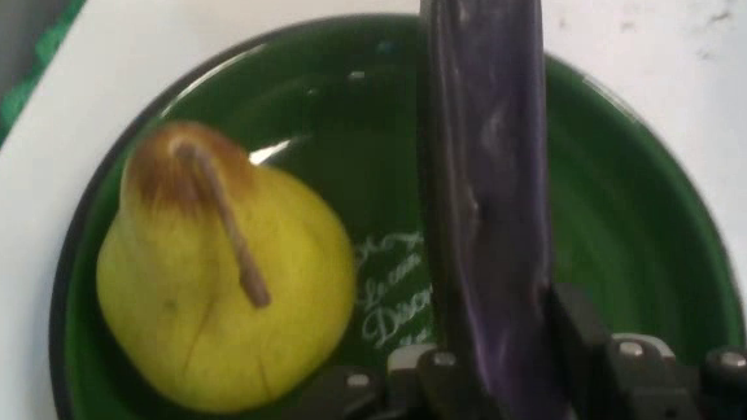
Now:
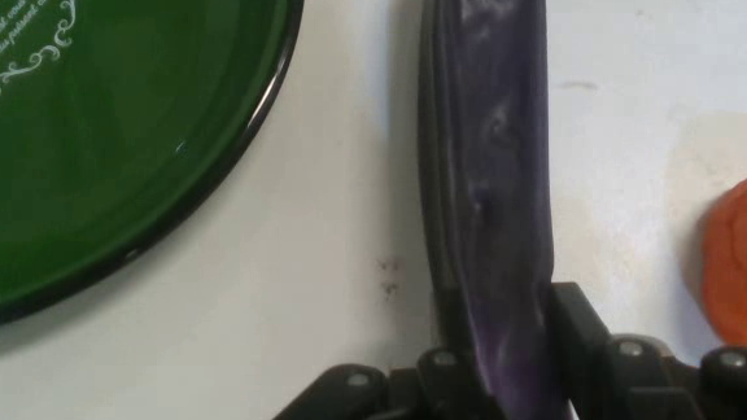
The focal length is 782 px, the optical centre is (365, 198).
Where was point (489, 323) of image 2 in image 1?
moved
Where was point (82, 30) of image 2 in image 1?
hidden
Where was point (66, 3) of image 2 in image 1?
hidden
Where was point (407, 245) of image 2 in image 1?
out of view
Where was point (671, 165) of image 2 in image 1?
out of view
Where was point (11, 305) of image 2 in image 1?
out of view
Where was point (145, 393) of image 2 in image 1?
out of view
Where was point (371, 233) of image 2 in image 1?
out of view
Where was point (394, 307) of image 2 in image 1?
out of view
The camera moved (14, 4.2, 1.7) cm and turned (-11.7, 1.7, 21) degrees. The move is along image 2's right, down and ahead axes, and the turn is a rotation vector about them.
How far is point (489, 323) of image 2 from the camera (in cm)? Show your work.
In image 1: it moved, so can't triangulate
Depth by eye ≈ 17.8 cm
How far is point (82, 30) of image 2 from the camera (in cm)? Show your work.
In image 1: hidden, so can't triangulate
Depth by eye ≈ 26.4 cm
